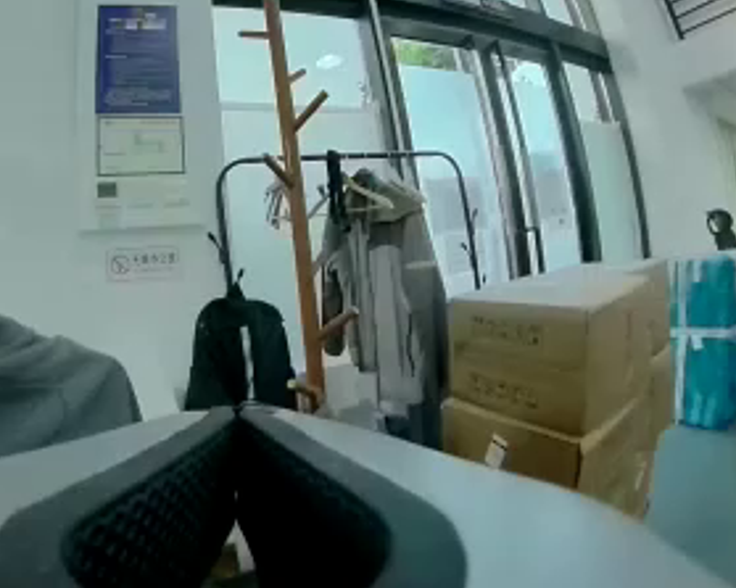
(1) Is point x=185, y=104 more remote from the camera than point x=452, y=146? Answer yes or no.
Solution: No.
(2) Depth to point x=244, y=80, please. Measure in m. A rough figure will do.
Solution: Around 1.6 m.
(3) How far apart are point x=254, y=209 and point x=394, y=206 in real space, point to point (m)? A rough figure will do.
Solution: Around 0.6 m.
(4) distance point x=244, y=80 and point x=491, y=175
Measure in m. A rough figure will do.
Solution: Around 1.6 m.
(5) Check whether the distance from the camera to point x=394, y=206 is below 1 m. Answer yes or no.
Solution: No.
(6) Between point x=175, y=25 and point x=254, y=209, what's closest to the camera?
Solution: Point x=175, y=25.
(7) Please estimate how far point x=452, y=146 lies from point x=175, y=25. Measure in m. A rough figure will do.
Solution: Around 1.7 m.
